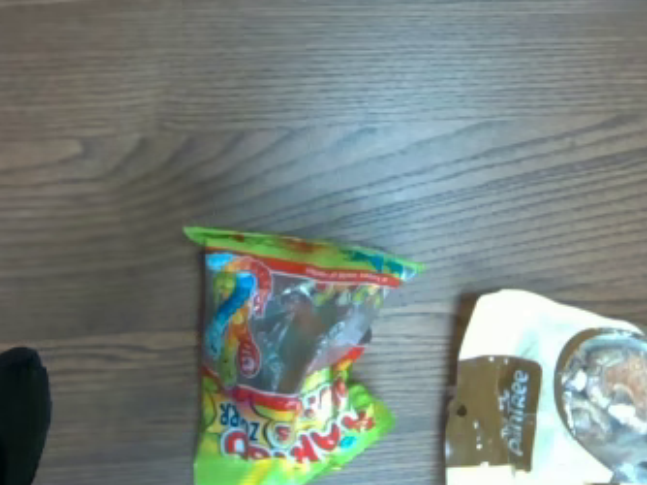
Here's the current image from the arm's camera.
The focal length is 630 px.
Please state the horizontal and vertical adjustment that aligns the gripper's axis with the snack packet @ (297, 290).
4.3 centimetres left and 15.7 centimetres down.

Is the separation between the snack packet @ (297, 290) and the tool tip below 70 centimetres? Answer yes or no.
Yes.

